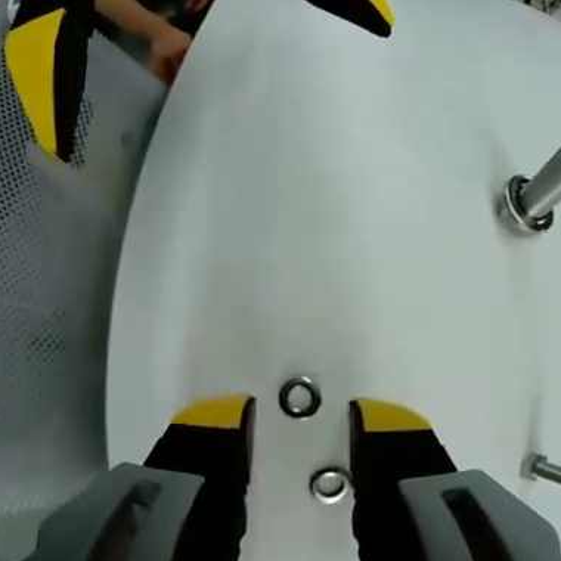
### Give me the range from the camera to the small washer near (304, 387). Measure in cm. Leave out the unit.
13.4

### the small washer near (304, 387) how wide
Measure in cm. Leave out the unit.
1.9

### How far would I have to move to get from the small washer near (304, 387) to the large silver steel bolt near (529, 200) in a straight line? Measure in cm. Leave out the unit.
14.8

